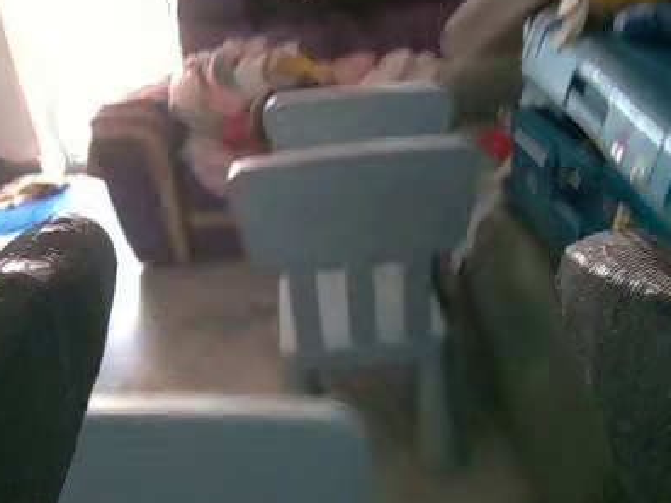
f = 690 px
[INFO] point (x=549, y=148) depth (from camera) (centimeters): 102.8
[INFO] depth of point (x=639, y=199) (centimeters): 75.2
[INFO] camera-to-point (x=9, y=333) distance (centimeters): 6.6
[INFO] camera range to point (x=279, y=267) (centimeters): 111.6
[INFO] range to point (x=393, y=306) (centimeters): 120.1
[INFO] lens-to-point (x=569, y=146) distance (centimeters): 95.8
[INFO] lens-to-point (x=267, y=245) distance (centimeters): 108.9
